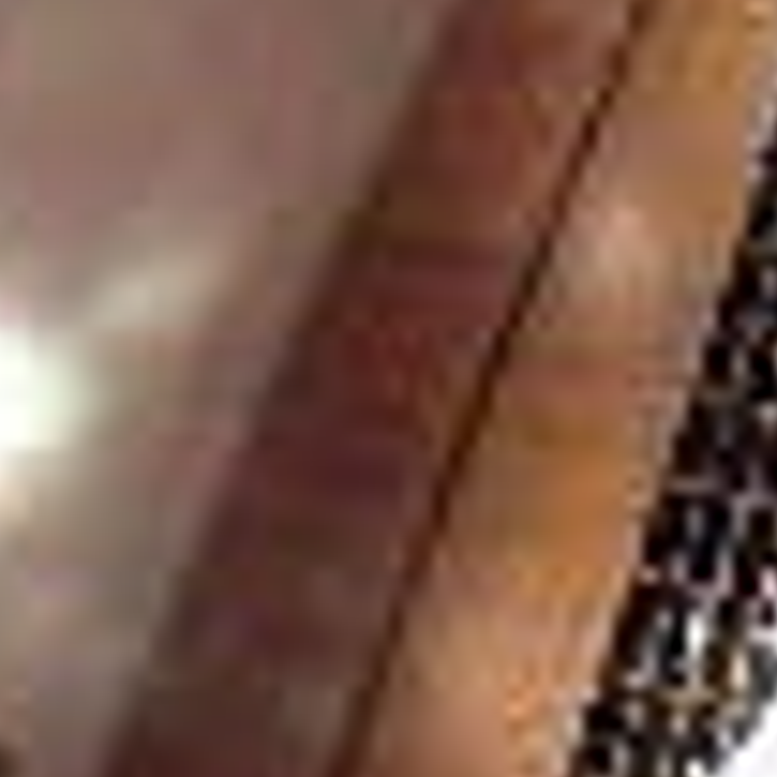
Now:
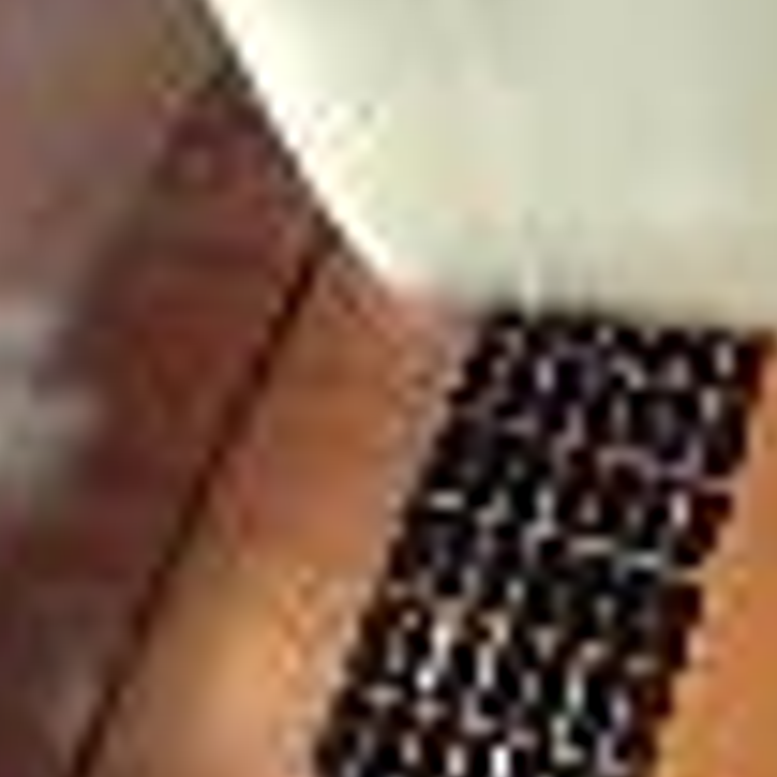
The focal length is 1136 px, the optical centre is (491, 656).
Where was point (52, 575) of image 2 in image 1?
[302, 574]
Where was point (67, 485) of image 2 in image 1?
[310, 486]
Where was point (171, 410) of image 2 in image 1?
[408, 412]
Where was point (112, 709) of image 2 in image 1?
[371, 706]
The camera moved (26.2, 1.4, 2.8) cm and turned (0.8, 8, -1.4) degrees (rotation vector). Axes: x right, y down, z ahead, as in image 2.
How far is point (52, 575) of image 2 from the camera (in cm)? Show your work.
Same point in image 1: (302, 574)
Lens distortion: too large to triangulate
Estimated depth ≈ 316.3 cm
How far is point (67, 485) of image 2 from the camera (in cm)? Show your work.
Same point in image 1: (310, 486)
Lens distortion: too large to triangulate
Estimated depth ≈ 324.0 cm
